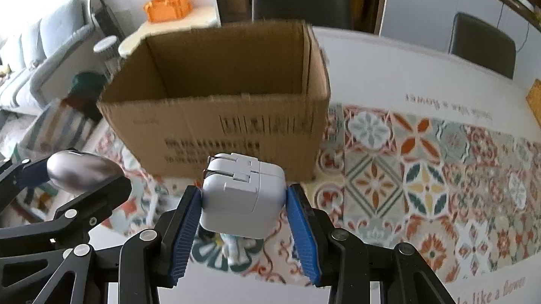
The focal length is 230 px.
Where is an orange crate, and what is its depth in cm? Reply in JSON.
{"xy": [168, 6], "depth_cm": 129.2}
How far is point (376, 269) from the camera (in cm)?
6.3
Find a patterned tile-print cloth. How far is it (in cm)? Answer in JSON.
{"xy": [429, 174], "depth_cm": 26.7}
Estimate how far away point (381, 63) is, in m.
0.448
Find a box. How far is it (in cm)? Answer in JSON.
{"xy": [225, 106], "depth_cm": 19.3}
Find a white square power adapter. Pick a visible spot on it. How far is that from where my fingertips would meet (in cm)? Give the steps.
Where the fingertips would meet: at (245, 195), depth ≈ 12.9 cm
White square power adapter: at (242, 197), depth ≈ 11.0 cm
Forward = object depth − fingertip depth = 11.0 − 12.9 = -1.9 cm
Right of the fingertips ≈ -0.2 cm
Down from the fingertips ≈ -0.5 cm
Straight-line distance = √(forward² + right² + down²) = √((-1.9)² + (-0.2)² + (-0.5)²) = 2.0 cm
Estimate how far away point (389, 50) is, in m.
0.481
